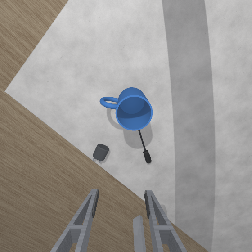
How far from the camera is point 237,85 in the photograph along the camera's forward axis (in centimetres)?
35.2

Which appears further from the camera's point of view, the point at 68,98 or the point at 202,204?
the point at 202,204

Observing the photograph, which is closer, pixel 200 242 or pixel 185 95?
pixel 185 95

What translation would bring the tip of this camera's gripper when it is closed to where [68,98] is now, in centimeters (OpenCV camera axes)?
(-13.8, -11.6, 25.8)

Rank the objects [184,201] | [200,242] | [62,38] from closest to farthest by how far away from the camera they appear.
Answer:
[62,38] < [184,201] < [200,242]

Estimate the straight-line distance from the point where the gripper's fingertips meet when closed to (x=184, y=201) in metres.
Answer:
0.49

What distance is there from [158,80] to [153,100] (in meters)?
0.05

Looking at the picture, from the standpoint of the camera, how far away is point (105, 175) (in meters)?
1.35

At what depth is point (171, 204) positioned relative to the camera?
50.2 cm

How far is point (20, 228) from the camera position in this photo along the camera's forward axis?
162.9cm

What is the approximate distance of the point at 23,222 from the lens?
1590 millimetres

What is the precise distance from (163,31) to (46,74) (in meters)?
0.28

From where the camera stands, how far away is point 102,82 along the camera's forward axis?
34.8 centimetres

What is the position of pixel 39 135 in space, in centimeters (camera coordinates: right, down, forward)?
(-70.9, 8.3, 120.0)

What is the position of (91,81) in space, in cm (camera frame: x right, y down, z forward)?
(-8.3, -10.6, 34.7)

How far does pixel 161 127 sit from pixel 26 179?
1496 millimetres

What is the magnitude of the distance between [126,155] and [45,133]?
1.01 metres

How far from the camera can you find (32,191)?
1427 mm

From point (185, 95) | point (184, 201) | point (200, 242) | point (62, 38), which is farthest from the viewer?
point (200, 242)

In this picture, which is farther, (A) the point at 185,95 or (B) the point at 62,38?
(A) the point at 185,95

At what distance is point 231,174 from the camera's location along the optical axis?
45.4 cm

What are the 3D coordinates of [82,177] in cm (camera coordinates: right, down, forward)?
(-40.0, 47.9, 136.3)

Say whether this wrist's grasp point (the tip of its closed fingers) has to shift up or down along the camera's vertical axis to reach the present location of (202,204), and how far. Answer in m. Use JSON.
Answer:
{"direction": "down", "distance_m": 0.224}

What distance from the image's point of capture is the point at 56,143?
1.23 m

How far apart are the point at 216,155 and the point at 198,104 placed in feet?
0.57

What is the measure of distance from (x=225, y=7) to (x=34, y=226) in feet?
7.35

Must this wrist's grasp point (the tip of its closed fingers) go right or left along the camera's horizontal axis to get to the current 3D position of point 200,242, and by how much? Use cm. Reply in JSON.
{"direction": "right", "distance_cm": 29.8}
